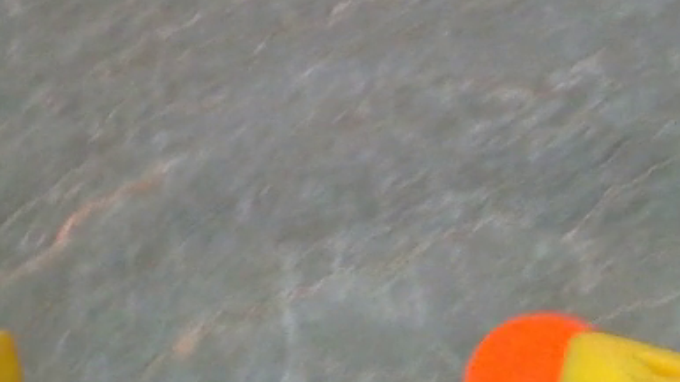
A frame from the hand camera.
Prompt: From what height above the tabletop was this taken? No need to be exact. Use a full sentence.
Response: The lens's height over the tabletop is 345 millimetres.

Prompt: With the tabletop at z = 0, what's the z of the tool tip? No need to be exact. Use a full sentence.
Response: To bring its tips level with the tabletop, the hand must descend 252 millimetres.

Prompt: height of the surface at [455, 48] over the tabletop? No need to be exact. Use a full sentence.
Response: The surface at [455, 48] is 0 millimetres above the tabletop.

